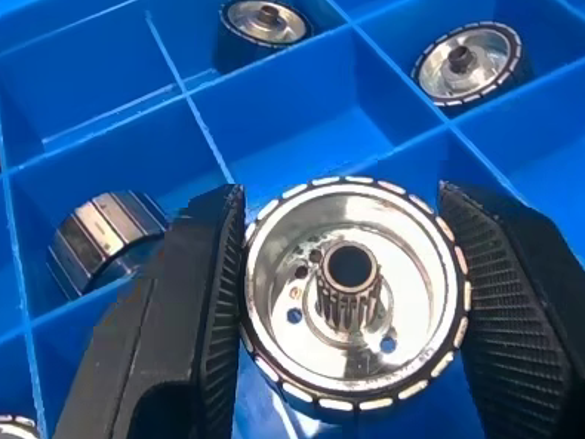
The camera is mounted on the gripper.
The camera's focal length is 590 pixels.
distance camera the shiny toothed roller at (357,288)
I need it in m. 0.084 m
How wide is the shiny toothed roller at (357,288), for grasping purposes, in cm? 3.5 cm
